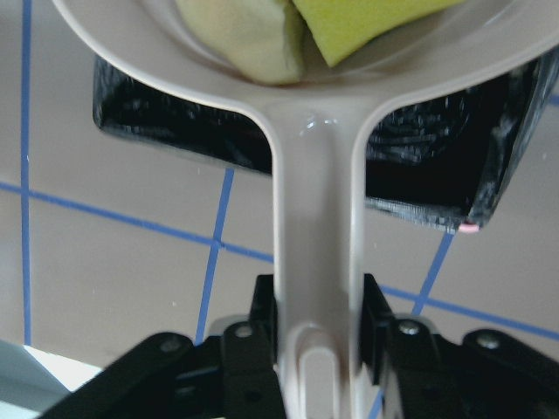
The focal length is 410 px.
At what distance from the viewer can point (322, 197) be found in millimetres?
139

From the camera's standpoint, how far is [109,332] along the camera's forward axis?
557mm

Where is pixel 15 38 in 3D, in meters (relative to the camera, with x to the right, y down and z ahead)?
(-0.286, -0.179, 0.429)

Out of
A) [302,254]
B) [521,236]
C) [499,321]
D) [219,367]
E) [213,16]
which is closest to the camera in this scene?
[219,367]

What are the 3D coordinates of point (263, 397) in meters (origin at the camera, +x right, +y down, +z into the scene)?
(-0.004, 0.036, 0.077)

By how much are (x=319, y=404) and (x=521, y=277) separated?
1.284ft

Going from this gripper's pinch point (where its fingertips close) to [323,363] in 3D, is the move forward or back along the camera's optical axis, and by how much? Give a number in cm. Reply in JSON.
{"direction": "back", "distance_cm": 2.6}

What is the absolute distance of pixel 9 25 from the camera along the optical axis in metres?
0.425

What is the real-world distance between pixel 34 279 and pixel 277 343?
1.731 ft

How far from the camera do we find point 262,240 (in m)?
0.469

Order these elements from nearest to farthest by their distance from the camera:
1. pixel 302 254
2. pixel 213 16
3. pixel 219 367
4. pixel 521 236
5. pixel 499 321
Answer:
pixel 219 367, pixel 302 254, pixel 213 16, pixel 521 236, pixel 499 321

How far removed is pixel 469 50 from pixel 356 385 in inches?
5.03

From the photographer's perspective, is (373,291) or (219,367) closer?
(219,367)

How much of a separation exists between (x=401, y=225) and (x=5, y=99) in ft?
1.509

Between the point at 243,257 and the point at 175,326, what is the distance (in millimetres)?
146

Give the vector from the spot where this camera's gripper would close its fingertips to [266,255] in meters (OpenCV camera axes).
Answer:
(-0.034, 0.017, 0.316)

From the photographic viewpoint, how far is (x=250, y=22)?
0.168 m

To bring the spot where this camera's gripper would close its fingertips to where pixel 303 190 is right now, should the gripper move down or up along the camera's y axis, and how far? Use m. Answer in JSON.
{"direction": "up", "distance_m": 0.044}

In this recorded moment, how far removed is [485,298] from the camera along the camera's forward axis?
1.501 feet

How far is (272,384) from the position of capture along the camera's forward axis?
81 millimetres

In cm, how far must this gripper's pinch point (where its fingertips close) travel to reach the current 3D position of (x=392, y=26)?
11.4

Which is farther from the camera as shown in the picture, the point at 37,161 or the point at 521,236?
the point at 37,161

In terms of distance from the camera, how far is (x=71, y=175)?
479 millimetres

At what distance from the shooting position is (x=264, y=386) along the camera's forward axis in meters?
0.080

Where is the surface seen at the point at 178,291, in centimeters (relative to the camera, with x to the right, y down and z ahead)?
(-13.6, 10.6, 51.4)

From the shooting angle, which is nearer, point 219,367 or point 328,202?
point 219,367

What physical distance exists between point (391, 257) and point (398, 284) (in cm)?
3.4
